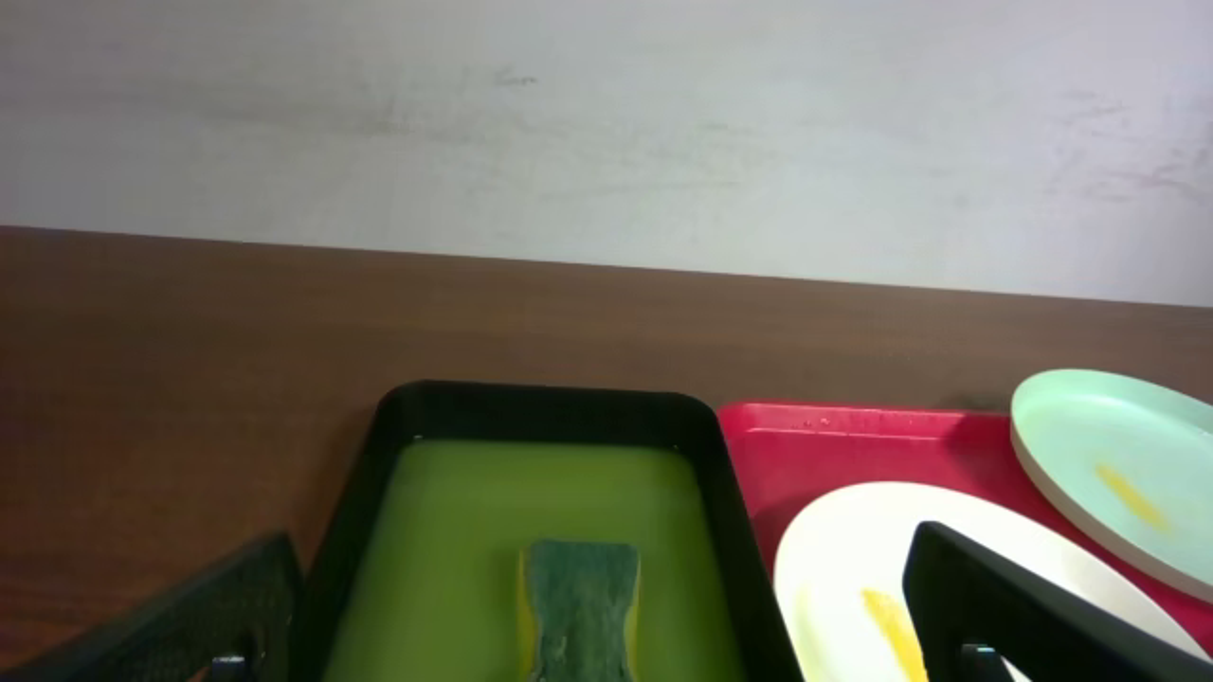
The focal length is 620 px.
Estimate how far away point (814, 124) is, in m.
0.570
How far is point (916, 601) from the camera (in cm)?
9.3
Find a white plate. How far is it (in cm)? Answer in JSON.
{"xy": [844, 546], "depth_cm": 31.7}
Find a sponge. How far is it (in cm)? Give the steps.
Location: (579, 576)
Edges: (520, 610), (635, 610)
Span in pixels = 635 - 520 = 115 px
Physical span: about 4.7 cm
Depth = focal length * physical span / span in pixels = 620 * 4.7 / 115 = 25.3 cm
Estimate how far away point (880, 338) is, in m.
0.546
